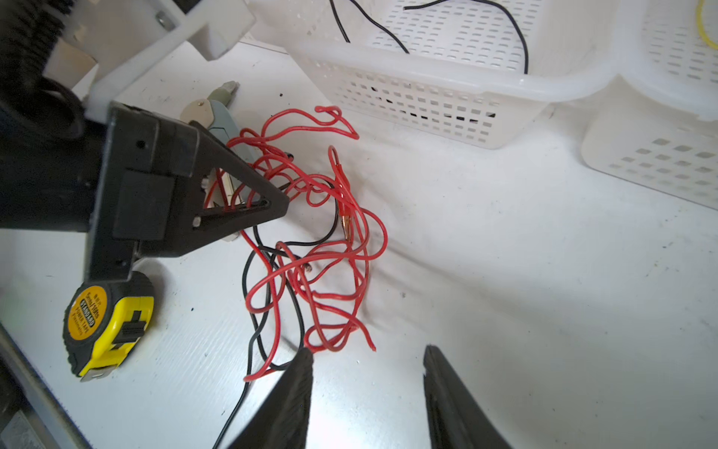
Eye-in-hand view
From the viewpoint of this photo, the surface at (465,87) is 5.6 inches away.
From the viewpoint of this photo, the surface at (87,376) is 8.1 inches away.
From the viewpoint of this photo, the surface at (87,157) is 4.0 inches away.
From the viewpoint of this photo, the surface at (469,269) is 8.1 inches away.
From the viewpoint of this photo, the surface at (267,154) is 7.5 inches away.
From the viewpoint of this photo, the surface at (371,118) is 11.0 inches away.
